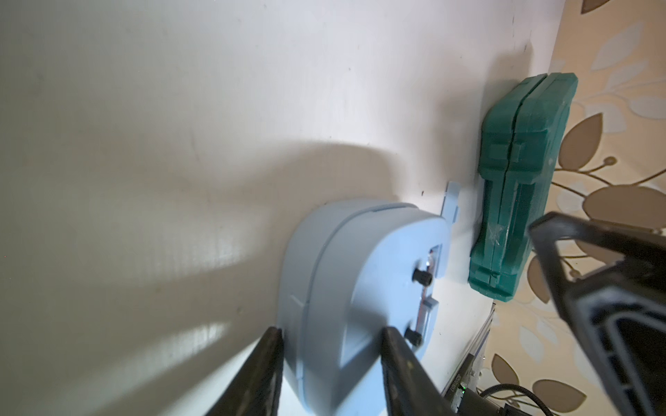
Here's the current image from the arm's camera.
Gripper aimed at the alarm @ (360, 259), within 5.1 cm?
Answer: yes
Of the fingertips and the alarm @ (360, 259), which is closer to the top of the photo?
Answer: the alarm @ (360, 259)
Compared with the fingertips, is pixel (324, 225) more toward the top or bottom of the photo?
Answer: top
